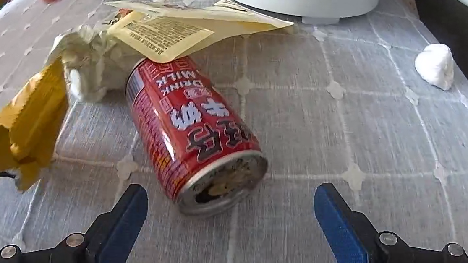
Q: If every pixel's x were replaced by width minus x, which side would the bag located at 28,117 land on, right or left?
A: right
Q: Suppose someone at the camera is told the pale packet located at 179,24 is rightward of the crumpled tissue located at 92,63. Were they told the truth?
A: yes
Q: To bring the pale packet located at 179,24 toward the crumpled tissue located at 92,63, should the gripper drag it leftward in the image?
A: yes
